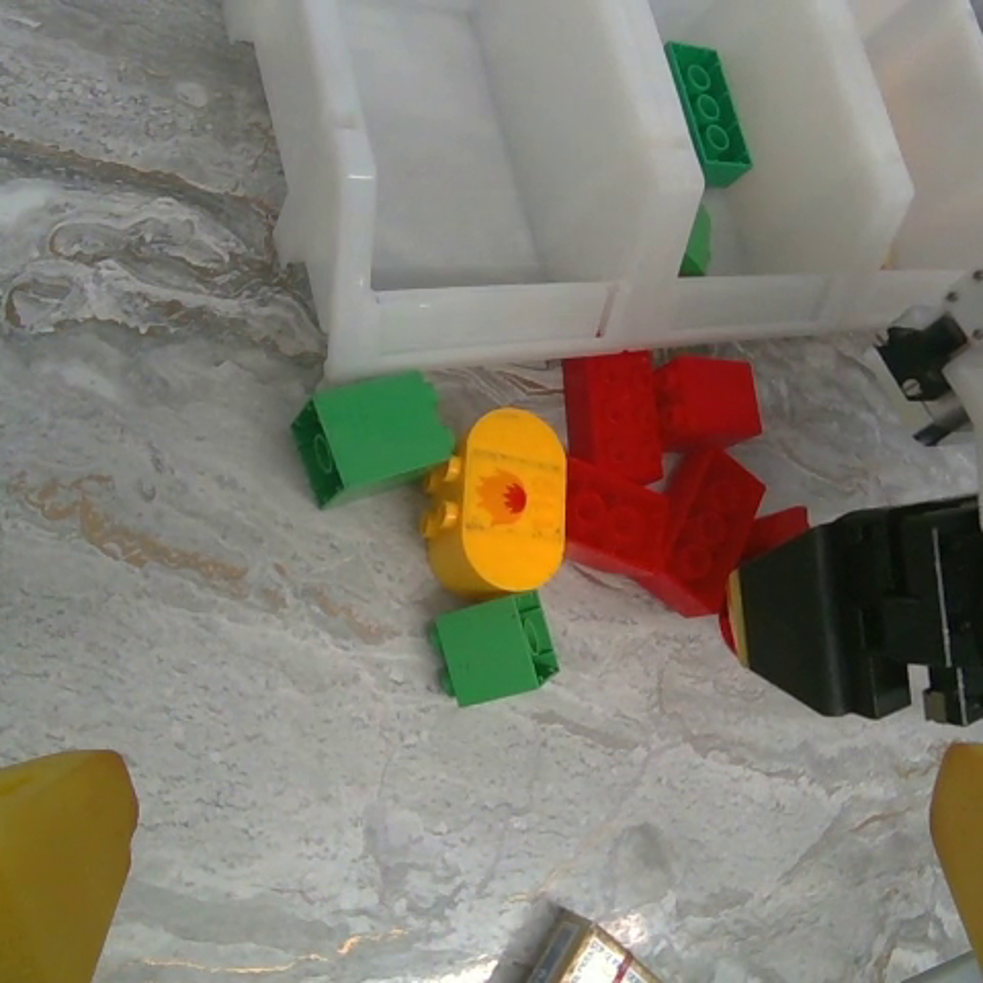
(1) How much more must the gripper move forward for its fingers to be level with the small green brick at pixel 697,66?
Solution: Approximately 36.1cm.
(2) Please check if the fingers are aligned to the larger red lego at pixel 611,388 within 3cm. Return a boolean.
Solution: false
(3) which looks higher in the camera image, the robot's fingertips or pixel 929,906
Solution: In the camera image, the robot's fingertips appear higher than pixel 929,906.
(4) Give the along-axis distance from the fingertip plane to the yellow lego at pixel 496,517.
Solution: It's 16.7cm.
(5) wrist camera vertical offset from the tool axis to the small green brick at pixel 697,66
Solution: Looks like 9.1cm up.
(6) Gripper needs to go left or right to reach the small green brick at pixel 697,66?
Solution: Hmm, right.
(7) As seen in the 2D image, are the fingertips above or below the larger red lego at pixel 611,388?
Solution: In the 2D image, the fingertips are below the larger red lego at pixel 611,388.
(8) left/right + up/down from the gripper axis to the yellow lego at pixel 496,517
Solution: Go 1.0cm to the left and 5.0cm down.
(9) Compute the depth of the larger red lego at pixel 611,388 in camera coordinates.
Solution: I'd say 31.6cm.
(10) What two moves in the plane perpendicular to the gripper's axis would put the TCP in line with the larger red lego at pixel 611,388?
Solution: Go 3.3cm to the right and 2.7cm down.
